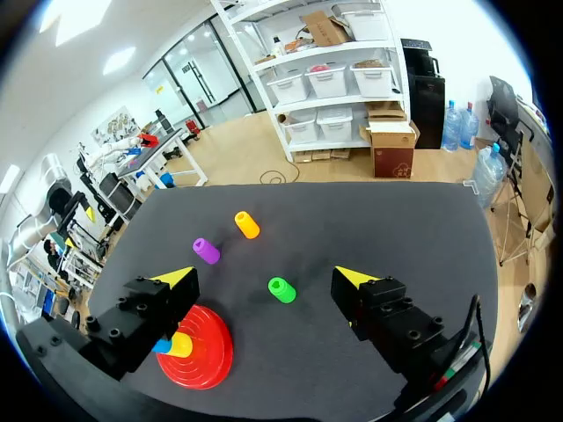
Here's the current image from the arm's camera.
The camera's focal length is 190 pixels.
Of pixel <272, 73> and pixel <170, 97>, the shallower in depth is pixel <272, 73>.
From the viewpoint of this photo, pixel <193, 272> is 0.111 meters away.
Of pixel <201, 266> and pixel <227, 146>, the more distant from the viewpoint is pixel <227, 146>.
